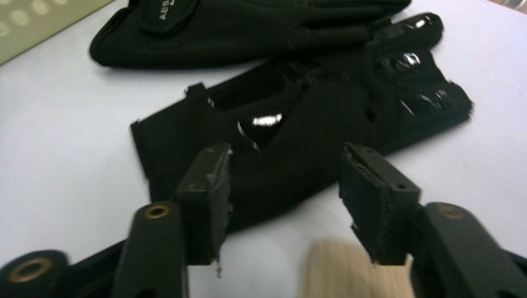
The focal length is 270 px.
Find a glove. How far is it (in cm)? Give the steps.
Pixel: (163, 34)
Edge pixels: (97, 34), (368, 34)
Size in the image = 368 - 97 = 271 px
Physical size: about 18.0 cm
Distance from the camera = focal length * physical size / size in the image = 270 * 18.0 / 271 = 17.9 cm
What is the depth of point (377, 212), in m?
0.07
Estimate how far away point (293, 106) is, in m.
0.15
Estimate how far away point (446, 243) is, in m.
0.05
